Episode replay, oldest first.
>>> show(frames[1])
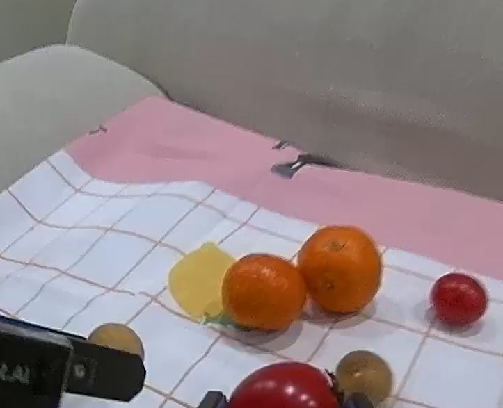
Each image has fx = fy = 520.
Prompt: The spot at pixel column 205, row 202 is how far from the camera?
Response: 15.0 inches

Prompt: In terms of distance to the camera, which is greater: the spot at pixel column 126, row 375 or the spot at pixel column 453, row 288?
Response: The spot at pixel column 453, row 288

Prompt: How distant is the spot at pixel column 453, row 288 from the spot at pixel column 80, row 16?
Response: 24.1 inches

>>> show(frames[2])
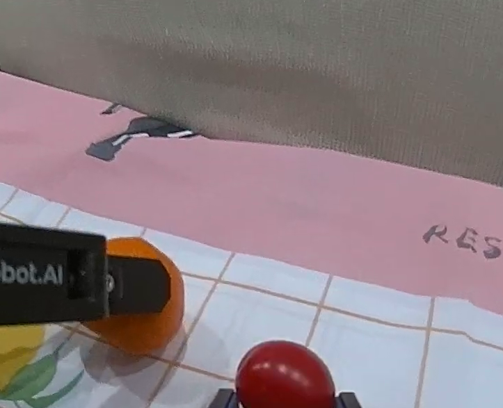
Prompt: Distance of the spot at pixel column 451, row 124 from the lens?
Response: 12.2 inches

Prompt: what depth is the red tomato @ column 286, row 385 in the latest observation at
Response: 5.1 inches

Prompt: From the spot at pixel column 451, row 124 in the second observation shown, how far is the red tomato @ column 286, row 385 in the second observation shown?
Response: 9.3 inches

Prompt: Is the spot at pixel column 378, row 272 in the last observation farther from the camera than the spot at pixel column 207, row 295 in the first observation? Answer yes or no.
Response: No

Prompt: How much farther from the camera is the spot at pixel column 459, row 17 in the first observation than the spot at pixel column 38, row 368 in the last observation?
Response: 8.0 inches

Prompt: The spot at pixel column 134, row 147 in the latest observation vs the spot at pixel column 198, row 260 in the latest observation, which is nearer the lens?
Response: The spot at pixel column 198, row 260 in the latest observation

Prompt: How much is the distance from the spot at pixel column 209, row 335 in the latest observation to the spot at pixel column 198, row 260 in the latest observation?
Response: 1.8 inches

